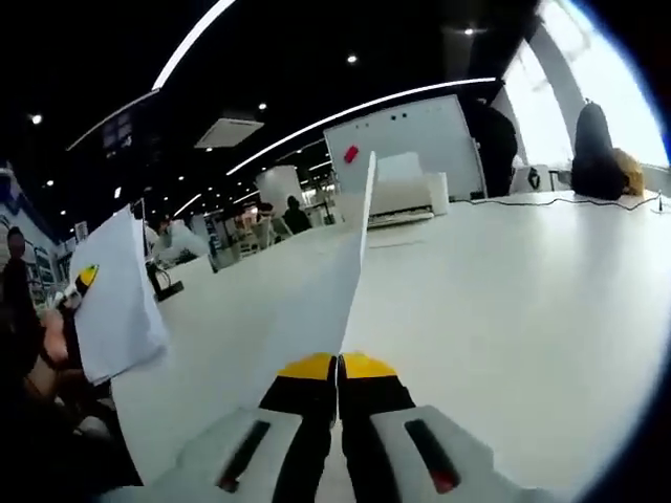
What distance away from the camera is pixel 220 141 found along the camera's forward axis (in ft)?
10.05

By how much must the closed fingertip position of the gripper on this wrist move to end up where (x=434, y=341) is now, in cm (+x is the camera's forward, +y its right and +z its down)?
(3.2, 7.0, 1.6)

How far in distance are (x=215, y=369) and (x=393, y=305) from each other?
0.690 feet

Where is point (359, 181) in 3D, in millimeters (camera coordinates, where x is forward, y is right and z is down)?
(1307, 142, -449)

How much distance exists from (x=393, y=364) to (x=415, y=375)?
0.02m

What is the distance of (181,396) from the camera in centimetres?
14.3

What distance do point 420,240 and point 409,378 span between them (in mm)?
370

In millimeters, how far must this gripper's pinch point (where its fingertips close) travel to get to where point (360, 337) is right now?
75

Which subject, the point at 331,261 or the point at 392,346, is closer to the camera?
the point at 392,346

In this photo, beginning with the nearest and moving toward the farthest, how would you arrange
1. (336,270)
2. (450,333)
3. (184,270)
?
1. (450,333)
2. (336,270)
3. (184,270)

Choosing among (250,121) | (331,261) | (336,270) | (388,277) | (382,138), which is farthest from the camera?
(250,121)

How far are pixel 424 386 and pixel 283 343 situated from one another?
15.2 cm

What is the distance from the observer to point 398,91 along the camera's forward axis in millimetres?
3102

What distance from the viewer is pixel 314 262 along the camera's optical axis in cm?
52.1

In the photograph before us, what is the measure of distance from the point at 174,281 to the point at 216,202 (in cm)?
367.2

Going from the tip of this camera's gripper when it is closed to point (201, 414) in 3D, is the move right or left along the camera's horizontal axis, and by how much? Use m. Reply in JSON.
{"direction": "left", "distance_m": 0.124}

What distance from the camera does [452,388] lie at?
0.11 metres

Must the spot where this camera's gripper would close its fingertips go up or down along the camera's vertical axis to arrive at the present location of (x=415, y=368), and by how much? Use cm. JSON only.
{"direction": "down", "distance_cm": 2.8}

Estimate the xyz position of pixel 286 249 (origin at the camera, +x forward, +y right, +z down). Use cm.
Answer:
(79.8, -18.1, -1.7)

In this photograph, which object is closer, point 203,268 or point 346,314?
point 346,314

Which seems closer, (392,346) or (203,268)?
(392,346)

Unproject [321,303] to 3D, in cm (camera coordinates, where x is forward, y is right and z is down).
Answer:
(29.3, -2.0, 6.6)

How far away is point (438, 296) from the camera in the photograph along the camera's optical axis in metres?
0.23

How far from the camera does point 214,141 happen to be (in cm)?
296.8

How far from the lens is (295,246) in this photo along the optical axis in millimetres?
823

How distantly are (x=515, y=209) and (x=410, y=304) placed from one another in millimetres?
563

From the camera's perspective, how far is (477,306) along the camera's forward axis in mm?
180
